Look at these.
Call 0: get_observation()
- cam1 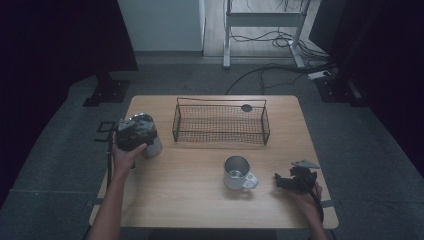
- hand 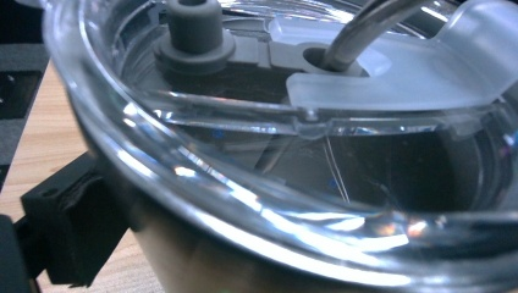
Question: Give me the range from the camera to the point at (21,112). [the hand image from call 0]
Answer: roughly 1.021 metres

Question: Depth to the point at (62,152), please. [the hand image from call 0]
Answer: roughly 0.212 metres

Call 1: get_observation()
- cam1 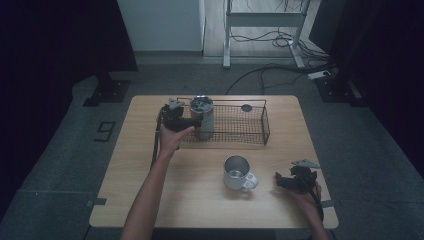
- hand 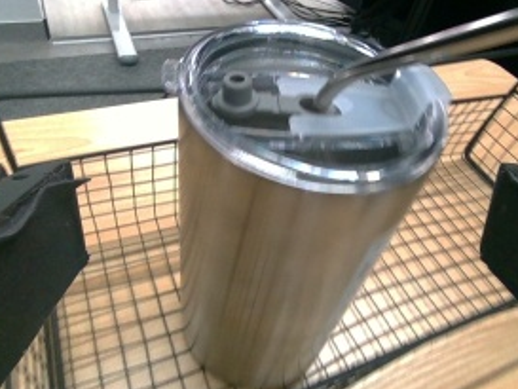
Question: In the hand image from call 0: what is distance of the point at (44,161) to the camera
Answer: roughly 0.204 metres

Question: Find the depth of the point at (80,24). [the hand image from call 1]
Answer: roughly 1.582 metres

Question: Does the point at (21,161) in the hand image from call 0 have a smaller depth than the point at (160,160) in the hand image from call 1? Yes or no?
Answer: yes

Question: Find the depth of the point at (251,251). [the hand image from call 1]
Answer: roughly 0.131 metres

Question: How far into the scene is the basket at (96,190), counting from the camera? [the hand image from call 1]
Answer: roughly 0.297 metres

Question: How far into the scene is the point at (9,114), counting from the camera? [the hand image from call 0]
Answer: roughly 1.010 metres

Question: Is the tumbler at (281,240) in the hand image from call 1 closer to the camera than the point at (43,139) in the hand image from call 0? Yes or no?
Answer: yes

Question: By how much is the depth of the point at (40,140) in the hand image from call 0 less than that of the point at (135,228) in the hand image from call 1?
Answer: 0.066 metres

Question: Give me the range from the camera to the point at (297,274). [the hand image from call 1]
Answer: roughly 0.135 metres

